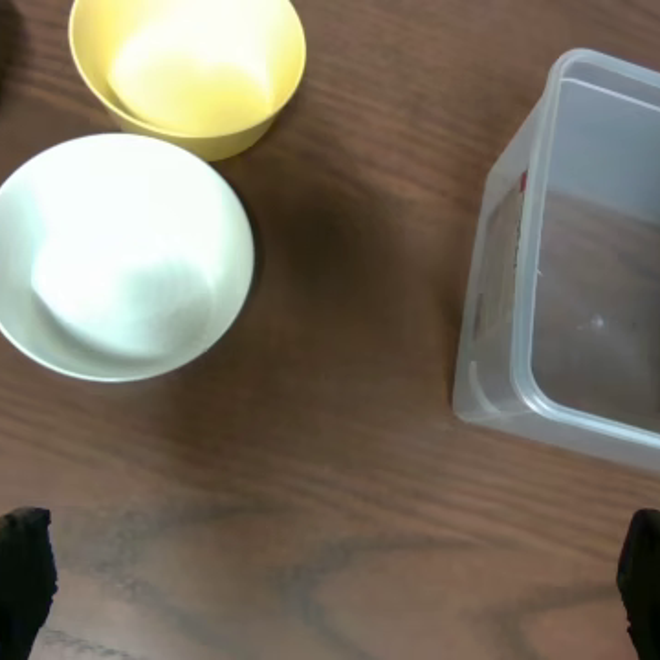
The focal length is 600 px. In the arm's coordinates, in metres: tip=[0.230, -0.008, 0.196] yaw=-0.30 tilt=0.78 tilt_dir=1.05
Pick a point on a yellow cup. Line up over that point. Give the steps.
Yellow cup: at (187, 63)
Spot straight below the gripper: (233, 522)
Offset right in the image: about -0.042 m
Offset up in the image: about 0.258 m
Image right, in the arm's axes = (cos(yaw), sin(yaw)) = (cos(-0.30), sin(-0.30)) = (0.955, -0.296)
Image up, in the arm's axes = (-sin(yaw), cos(yaw)) = (0.296, 0.955)
Move = offset right * image right + offset up * image up = -0.042 * (0.955, -0.296) + 0.258 * (0.296, 0.955) = (0.036, 0.259) m
Goal = tip + move = (0.230, -0.008) + (0.036, 0.259) = (0.266, 0.251) m
Distance to move = sqrt(0.036^2 + 0.259^2) = 0.261 m
Lined up before the move (within 0.02 m)? 0.261 >= 0.02, so no
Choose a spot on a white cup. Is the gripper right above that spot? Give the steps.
White cup: at (114, 250)
Spot straight below the gripper: (233, 522)
Offset right in the image: about -0.070 m
Offset up in the image: about 0.133 m
Image right, in the arm's axes = (cos(yaw), sin(yaw)) = (cos(-0.30), sin(-0.30)) = (0.955, -0.296)
Image up, in the arm's axes = (-sin(yaw), cos(yaw)) = (0.296, 0.955)
Move = offset right * image right + offset up * image up = -0.070 * (0.955, -0.296) + 0.133 * (0.296, 0.955) = (-0.027, 0.148) m
Goal = tip + move = (0.230, -0.008) + (-0.027, 0.148) = (0.203, 0.140) m
Distance to move = sqrt((-0.027)^2 + 0.148^2) = 0.150 m
Lined up (within 0.02 m)? 0.150 >= 0.02, so no
